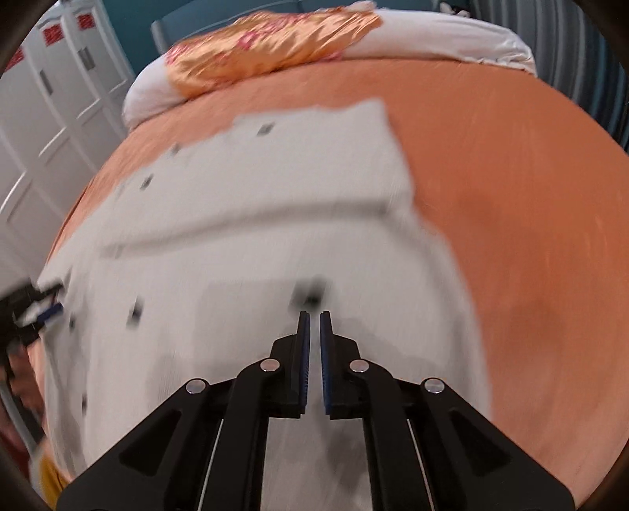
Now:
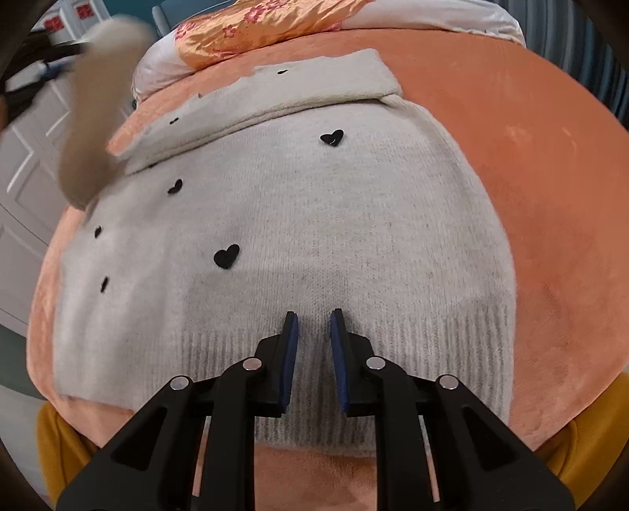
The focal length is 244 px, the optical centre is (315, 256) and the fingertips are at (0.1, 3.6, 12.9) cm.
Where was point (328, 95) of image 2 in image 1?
[314, 196]
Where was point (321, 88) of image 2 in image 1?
[308, 174]
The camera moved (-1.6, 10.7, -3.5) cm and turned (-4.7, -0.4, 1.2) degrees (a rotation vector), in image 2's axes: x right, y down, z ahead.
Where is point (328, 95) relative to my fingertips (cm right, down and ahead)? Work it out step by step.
Match in image 1: (314, 196)
Lens distortion: too large to triangulate
Depth: about 21.1 cm
Right of the camera: about 1.3 cm
Down from the camera: about -16.6 cm
From the fingertips = (right, down, depth) - fingertips = (1.3, -16.6, 21.1) - (0.1, 3.6, 12.9) = (1.2, -20.2, 8.2) cm
Is that point where the fingertips would close? no
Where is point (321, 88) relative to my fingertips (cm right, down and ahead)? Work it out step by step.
Match in image 1: (308, 174)
Lens distortion: too large to triangulate
Depth: about 22.3 cm
Right of the camera: about 0.7 cm
Down from the camera: about -18.7 cm
From the fingertips = (right, down, depth) - fingertips = (0.7, -18.7, 22.3) - (0.1, 3.6, 12.9) = (0.6, -22.3, 9.4) cm
Is that point where the fingertips would close? no
